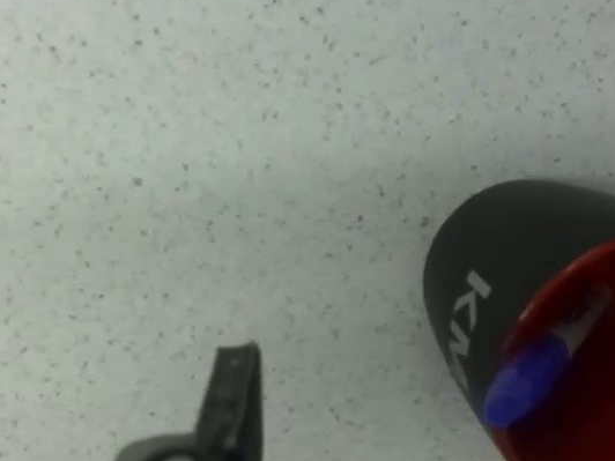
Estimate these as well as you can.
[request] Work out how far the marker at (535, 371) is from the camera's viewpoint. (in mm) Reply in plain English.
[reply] About 210 mm from the camera.
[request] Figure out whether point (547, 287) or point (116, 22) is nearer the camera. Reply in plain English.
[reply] Point (547, 287).
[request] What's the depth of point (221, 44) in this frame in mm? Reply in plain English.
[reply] Its depth is about 269 mm.
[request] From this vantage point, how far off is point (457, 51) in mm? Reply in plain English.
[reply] About 285 mm from the camera.
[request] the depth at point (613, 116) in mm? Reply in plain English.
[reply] The depth is 303 mm.
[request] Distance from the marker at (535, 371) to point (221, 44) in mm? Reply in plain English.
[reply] Looks like 139 mm.
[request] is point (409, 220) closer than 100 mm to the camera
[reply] Nope.
